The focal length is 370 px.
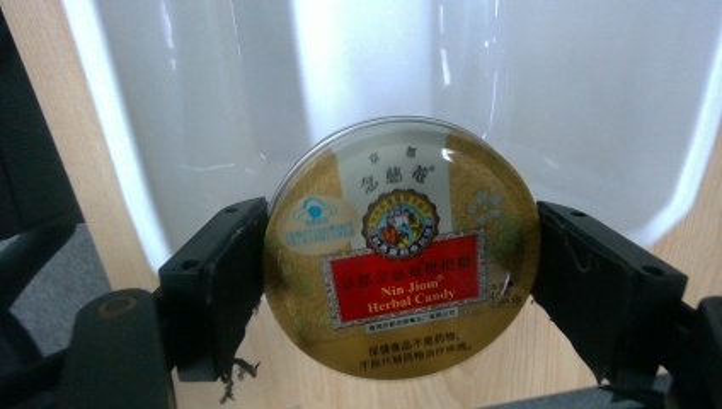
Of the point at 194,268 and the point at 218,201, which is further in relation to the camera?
the point at 218,201

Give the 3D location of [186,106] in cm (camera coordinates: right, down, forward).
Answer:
(-10.0, -5.6, 21.2)

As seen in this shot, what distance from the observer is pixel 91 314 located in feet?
0.20

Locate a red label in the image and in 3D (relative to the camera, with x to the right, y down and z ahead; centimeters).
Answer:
[409,292], at (1.2, 2.1, 8.9)

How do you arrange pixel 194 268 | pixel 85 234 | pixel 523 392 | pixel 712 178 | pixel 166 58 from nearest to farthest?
pixel 194 268 < pixel 166 58 < pixel 712 178 < pixel 523 392 < pixel 85 234

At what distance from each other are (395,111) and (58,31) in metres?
0.19

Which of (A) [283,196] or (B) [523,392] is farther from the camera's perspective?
(B) [523,392]

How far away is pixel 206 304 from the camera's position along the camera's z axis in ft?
0.22

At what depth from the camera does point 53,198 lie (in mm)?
252

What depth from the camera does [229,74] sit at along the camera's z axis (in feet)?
0.69

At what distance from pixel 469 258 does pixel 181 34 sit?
0.644 ft

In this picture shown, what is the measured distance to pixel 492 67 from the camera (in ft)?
0.75

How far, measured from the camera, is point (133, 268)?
24.2 cm

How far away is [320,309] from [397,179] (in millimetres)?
36

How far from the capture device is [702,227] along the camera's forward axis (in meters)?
0.29

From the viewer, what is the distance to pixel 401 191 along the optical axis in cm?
8.1

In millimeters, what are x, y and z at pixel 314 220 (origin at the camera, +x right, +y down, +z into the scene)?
(-10, 4, 82)

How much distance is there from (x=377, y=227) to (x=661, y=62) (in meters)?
0.27
